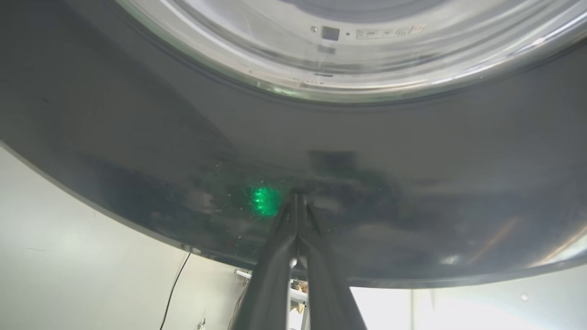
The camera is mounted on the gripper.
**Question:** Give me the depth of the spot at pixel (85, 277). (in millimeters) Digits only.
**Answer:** 578

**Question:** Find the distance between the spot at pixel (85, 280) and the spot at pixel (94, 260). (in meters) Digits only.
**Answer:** 0.055

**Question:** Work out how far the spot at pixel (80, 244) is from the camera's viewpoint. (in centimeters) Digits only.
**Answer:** 54.5

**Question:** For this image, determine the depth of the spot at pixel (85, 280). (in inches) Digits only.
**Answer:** 22.8

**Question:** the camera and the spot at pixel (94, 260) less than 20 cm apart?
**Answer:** nope

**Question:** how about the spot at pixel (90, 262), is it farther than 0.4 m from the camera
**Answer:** yep

